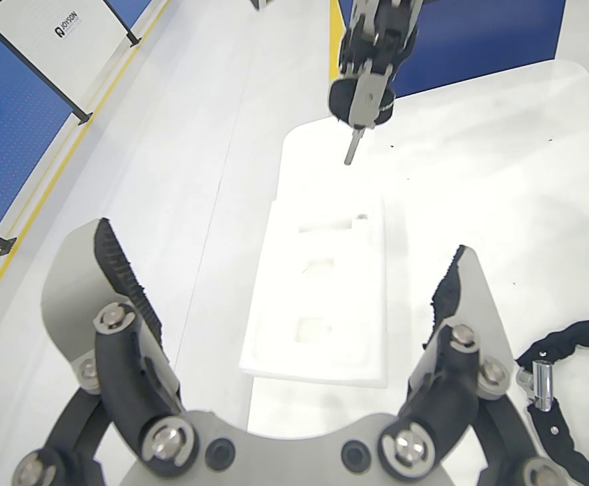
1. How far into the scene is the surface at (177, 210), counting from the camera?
about 175.7 cm
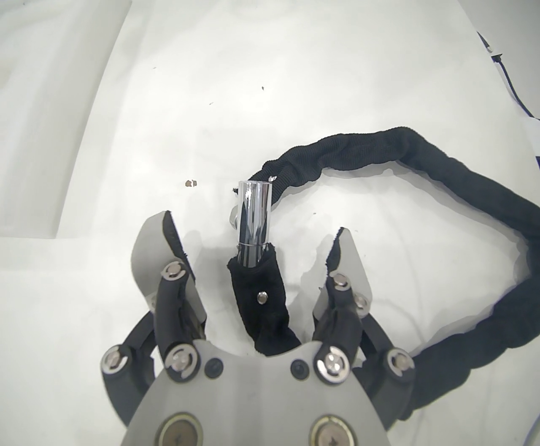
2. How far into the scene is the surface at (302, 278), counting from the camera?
about 13.7 cm
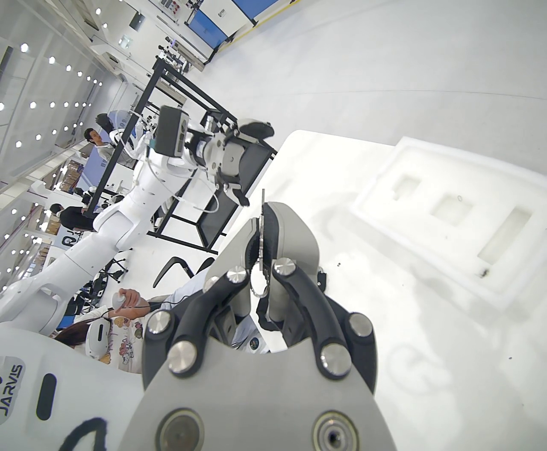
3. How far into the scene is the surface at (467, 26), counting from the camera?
about 103.6 cm
